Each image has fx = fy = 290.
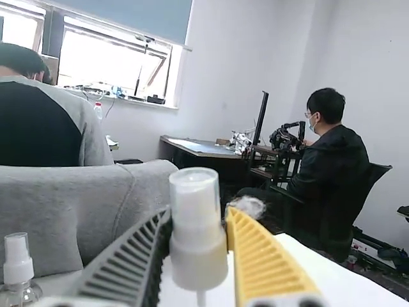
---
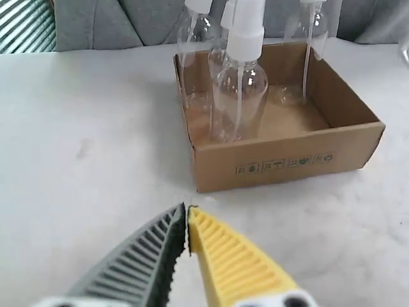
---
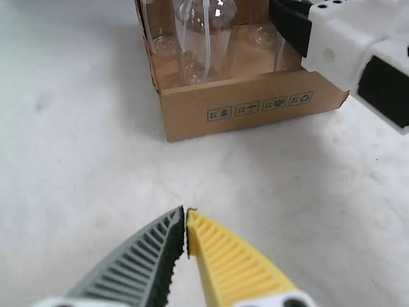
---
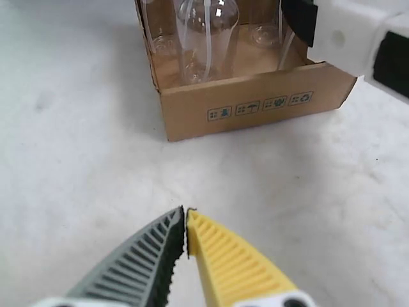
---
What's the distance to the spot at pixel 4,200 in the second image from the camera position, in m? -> Roughly 0.28 m from the viewpoint.
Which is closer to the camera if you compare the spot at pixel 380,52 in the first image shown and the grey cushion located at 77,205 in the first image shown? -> Closer: the grey cushion located at 77,205 in the first image shown
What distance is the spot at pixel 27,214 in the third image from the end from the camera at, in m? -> It's about 0.26 m away.
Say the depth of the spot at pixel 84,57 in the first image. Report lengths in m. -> 2.36 m from the camera.
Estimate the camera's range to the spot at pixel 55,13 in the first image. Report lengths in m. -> Maybe 2.20 m.
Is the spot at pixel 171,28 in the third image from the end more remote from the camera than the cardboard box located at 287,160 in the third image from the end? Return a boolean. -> true
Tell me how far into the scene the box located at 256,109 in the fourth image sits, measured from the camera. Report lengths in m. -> It's roughly 0.24 m from the lens.
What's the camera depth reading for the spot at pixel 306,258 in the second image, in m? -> 0.22 m or so.
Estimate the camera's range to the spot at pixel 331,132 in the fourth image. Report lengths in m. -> That's 0.25 m.
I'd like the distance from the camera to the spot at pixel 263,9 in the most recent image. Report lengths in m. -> It's about 0.35 m away.
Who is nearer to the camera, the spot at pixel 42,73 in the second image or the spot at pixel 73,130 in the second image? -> Pretty sure it's the spot at pixel 73,130 in the second image.
